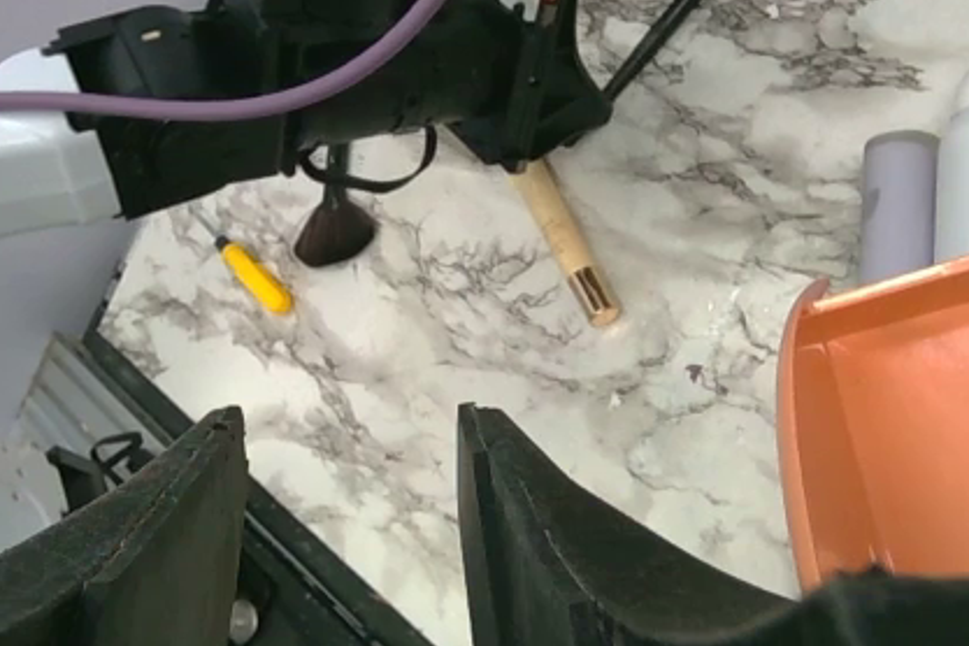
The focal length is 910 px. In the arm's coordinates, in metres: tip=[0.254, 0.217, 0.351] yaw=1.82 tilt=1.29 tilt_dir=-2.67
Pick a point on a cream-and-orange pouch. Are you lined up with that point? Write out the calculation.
Cream-and-orange pouch: at (942, 419)
Going straight down, the gripper lands at: (863, 549)
Error right in the picture: about 0.063 m
Error up in the picture: about 0.018 m
Picture right, in the arm's axes = (cos(yaw), sin(yaw)) = (cos(1.82), sin(1.82)) = (-0.247, 0.969)
Picture up, in the arm's axes = (-sin(yaw), cos(yaw)) = (-0.969, -0.247)
Move = error right * picture right + error up * picture up = 0.063 * (-0.247, 0.969) + 0.018 * (-0.969, -0.247) = (-0.033, 0.057) m
Target = tip + move = (0.254, 0.217) + (-0.033, 0.057) = (0.221, 0.274) m
Distance to move = sqrt((-0.033)^2 + 0.057^2) = 0.066 m
Lined up (within 0.02 m)? 0.066 >= 0.02, so no
